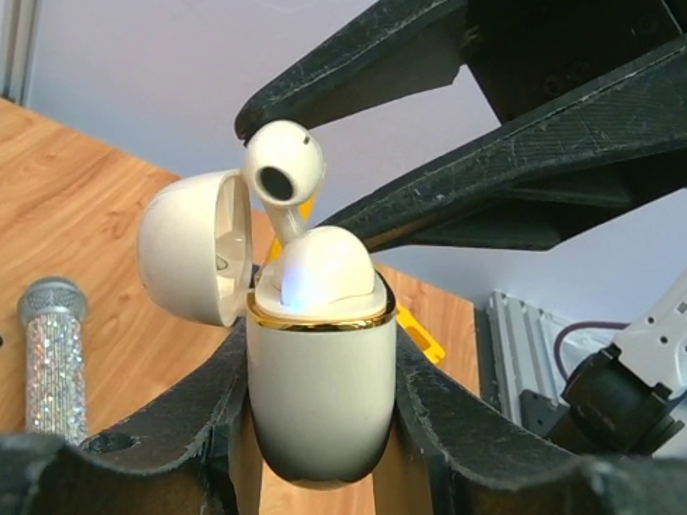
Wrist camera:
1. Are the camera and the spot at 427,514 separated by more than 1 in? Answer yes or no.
yes
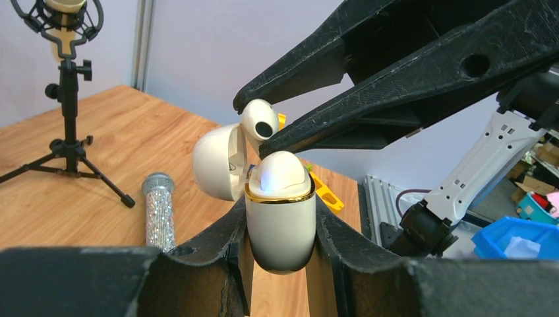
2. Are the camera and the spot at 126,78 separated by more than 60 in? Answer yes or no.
no
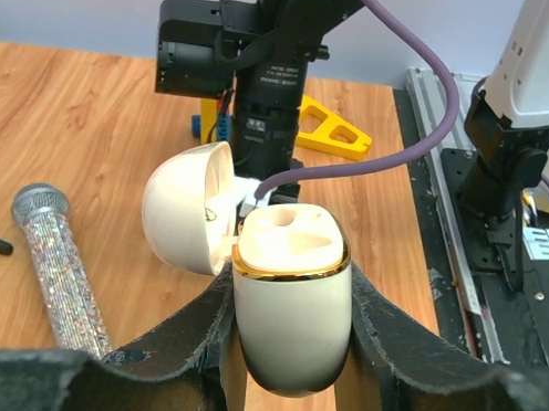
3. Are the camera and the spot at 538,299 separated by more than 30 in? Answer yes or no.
no
